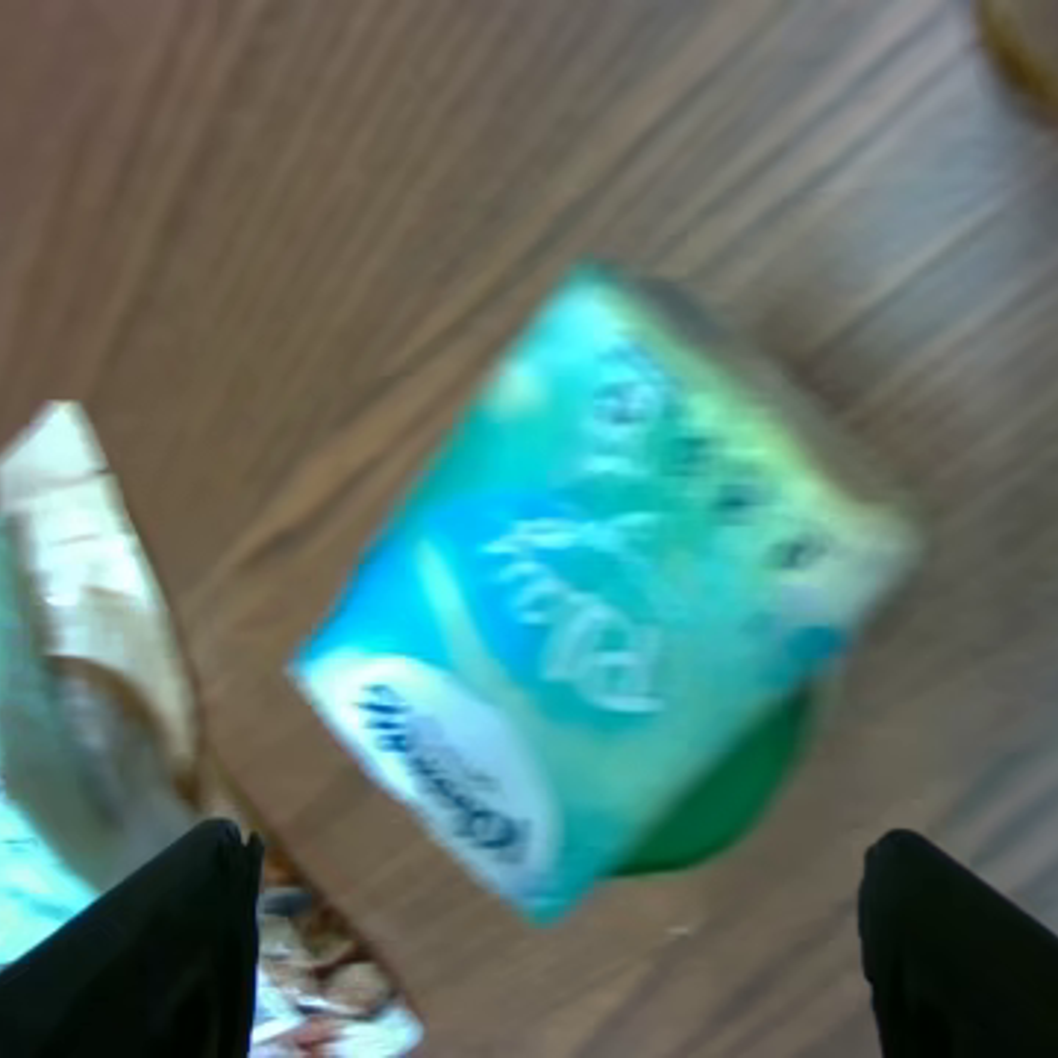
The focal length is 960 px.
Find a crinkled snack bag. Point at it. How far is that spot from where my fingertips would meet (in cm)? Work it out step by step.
Where the fingertips would meet: pixel (583, 875), depth ≈ 9.5 cm
Crinkled snack bag: pixel (648, 542), depth ≈ 11.0 cm
Ahead = object depth - fingertip depth = 11.0 - 9.5 = 1.5 cm
Right of the fingertips ≈ 0.7 cm
Down from the fingertips ≈ -3.3 cm
Straight-line distance = √(ahead² + right² + down²) = √(1.5² + 0.7² + (-3.3)²) = 3.7 cm
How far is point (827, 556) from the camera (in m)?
0.104
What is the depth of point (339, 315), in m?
0.253
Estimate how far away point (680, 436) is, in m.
0.108
